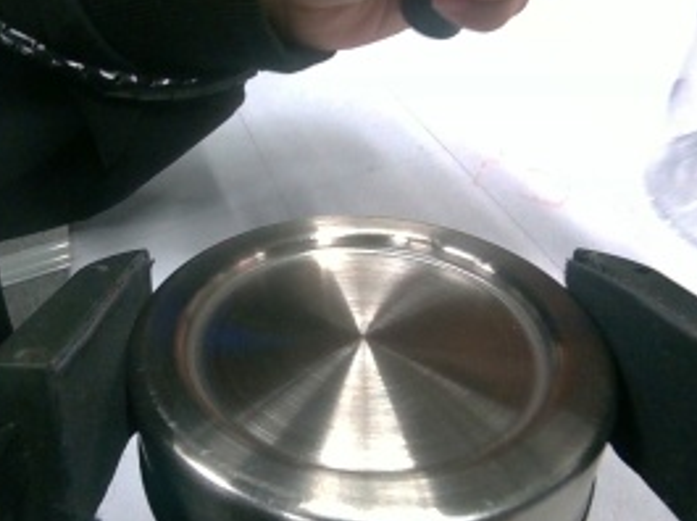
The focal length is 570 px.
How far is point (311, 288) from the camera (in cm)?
9.2
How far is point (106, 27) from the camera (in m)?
0.19
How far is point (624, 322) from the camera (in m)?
0.08
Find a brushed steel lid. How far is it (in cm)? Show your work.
Pixel: (372, 385)
Edge pixels: (132, 392), (611, 392)
Size in the image = 611 - 132 = 479 px
True size ≈ 6.2 cm
Depth = focal length · true size / size in the image = 570 · 6.2 / 479 = 7.4 cm
